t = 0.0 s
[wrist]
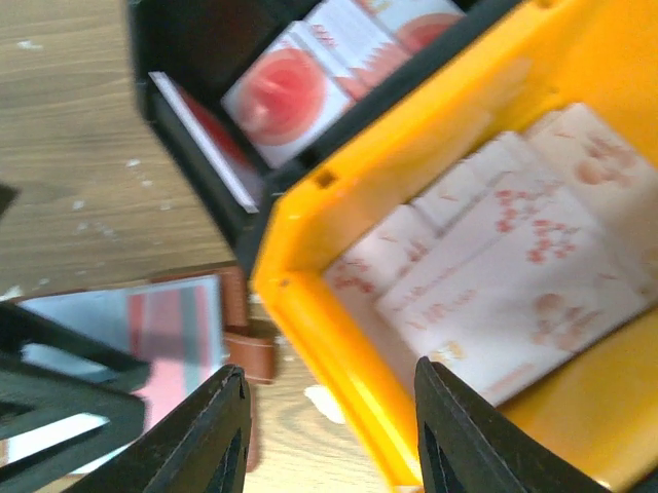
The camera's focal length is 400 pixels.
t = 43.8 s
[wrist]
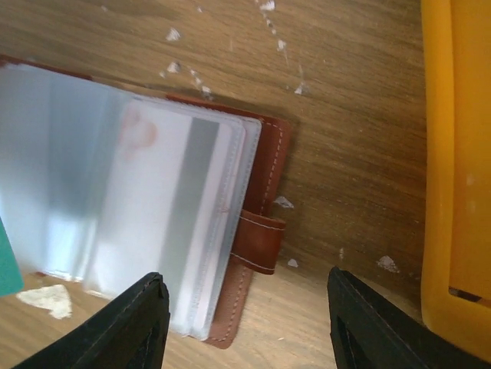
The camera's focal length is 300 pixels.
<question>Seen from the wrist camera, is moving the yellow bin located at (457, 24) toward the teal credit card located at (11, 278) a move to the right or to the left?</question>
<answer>Left</answer>
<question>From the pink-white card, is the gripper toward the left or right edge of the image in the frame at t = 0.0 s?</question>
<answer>Left</answer>
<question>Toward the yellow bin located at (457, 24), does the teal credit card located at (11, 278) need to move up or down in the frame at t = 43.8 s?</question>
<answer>Up</answer>
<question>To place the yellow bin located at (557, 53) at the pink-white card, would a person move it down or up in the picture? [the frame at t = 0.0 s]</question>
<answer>Down</answer>
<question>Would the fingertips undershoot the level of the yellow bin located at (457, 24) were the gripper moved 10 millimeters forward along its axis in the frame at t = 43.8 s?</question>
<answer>Yes</answer>
